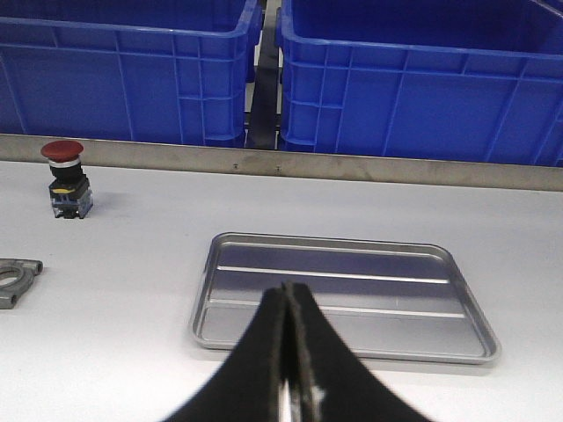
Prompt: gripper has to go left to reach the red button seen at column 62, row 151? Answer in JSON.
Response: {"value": true}

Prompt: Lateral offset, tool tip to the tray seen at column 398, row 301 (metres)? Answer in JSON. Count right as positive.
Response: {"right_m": 0.099}

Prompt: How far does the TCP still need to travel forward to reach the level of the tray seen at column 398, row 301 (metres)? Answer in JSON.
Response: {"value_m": 0.227}

